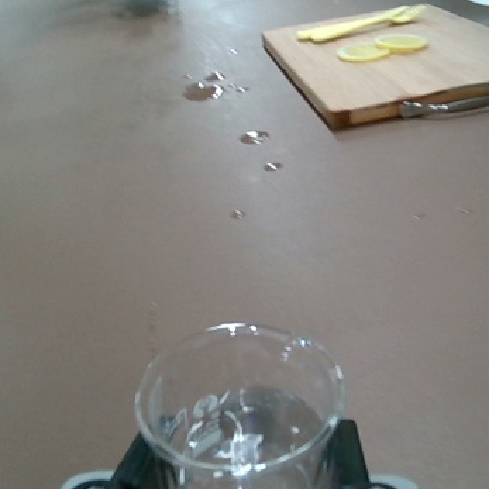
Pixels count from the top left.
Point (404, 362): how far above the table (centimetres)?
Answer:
~0.0 cm
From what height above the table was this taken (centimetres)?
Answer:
~19.0 cm
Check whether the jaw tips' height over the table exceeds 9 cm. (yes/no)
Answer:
no
